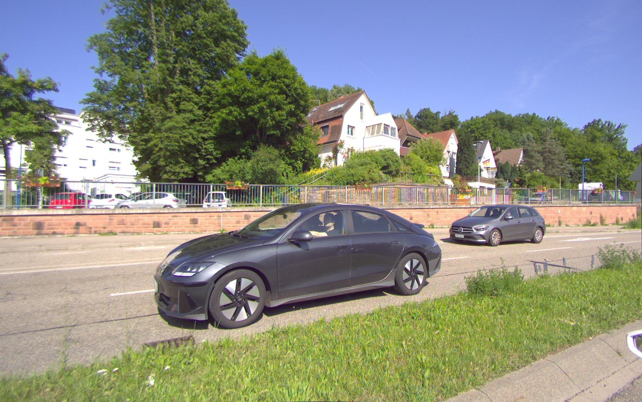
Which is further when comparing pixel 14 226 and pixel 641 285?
pixel 14 226

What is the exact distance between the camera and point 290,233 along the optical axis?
171 inches

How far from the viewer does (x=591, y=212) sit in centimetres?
2580

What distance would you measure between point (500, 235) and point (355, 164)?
14.1 metres

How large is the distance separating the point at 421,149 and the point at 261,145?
16.7m

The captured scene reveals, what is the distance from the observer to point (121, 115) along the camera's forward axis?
27.1 m

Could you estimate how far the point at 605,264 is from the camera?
709cm

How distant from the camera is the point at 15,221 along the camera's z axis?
11411 mm

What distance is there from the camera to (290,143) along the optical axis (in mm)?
29269

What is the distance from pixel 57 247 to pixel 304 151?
2246cm

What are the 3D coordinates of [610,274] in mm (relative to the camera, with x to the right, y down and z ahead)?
(5279, 1264, 6066)

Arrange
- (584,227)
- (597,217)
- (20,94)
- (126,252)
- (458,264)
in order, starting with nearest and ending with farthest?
(458,264) → (126,252) → (20,94) → (584,227) → (597,217)

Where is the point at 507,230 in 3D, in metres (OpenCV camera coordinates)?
(7.23, 1.03, 12.93)

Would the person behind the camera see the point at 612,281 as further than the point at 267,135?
No

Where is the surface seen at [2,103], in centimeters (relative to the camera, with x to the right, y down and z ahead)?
(-1180, -352, 1209)

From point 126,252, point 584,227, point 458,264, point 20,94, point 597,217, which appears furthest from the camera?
point 597,217

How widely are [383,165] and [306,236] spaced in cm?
2353

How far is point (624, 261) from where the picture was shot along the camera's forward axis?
7.65 metres

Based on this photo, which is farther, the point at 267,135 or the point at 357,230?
the point at 267,135

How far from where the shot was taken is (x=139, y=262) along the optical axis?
25.7 feet

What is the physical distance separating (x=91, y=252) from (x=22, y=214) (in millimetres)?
4967

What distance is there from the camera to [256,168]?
2691 centimetres

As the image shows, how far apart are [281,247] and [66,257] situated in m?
7.13
